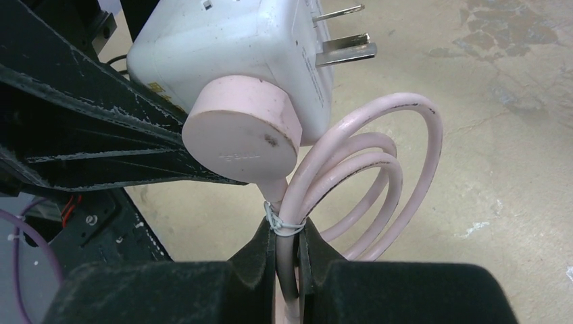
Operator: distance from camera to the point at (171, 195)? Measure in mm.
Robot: approximately 364 mm
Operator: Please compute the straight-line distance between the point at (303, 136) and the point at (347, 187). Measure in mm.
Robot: approximately 207 mm
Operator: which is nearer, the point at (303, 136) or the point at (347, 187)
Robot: the point at (303, 136)
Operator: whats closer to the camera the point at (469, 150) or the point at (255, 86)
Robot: the point at (255, 86)
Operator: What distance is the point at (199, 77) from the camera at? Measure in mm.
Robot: approximately 86 mm
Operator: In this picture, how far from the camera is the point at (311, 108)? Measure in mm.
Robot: approximately 94 mm
